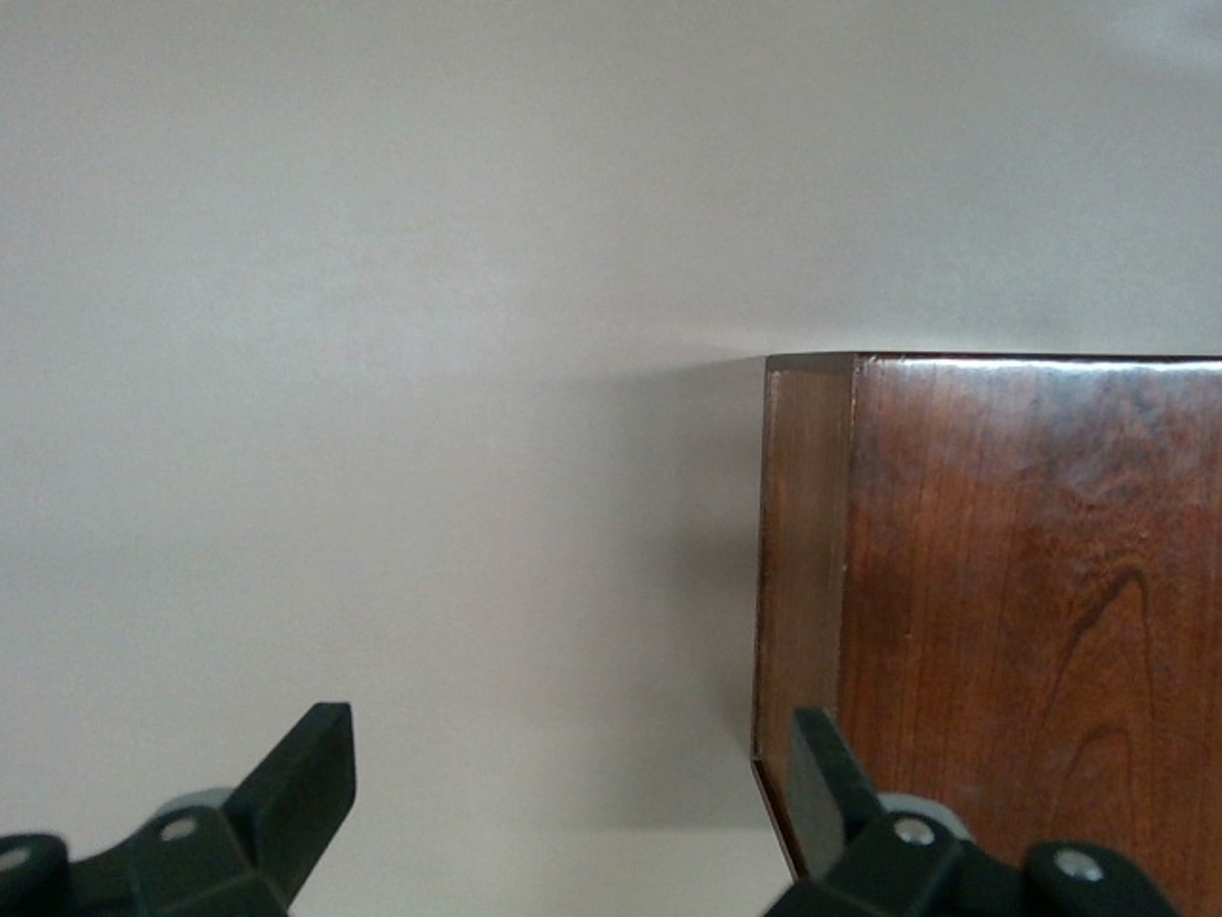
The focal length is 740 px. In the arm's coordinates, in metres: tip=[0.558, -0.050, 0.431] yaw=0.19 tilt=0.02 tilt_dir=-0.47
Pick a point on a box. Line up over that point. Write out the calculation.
Box: pixel (1012, 612)
Spot straight below the gripper: (597, 490)
Offset right in the picture ≈ 0.227 m
Offset up in the picture ≈ -0.043 m
Picture right, in the arm's axes = (cos(yaw), sin(yaw)) = (cos(0.19), sin(0.19)) = (0.982, 0.189)
Picture up, in the arm's axes = (-sin(yaw), cos(yaw)) = (-0.189, 0.982)
Move = offset right × picture right + offset up × picture up = 0.227 × (0.982, 0.189) + (-0.043) × (-0.189, 0.982) = (0.231, 0.001) m
Goal = tip + move = (0.558, -0.050) + (0.231, 0.001) = (0.789, -0.049) m
Distance to move = √(0.231² + 0.001²) = 0.231 m
Already lined up (within 0.02 m)? 0.231 ≥ 0.02, so no
